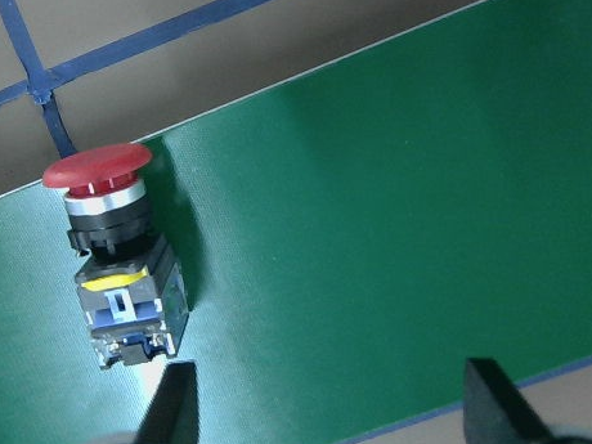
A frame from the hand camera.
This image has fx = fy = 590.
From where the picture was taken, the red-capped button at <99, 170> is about 21.5 cm away.
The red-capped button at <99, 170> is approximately 1.8 cm in width.
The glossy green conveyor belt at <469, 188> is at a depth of 23.4 cm.
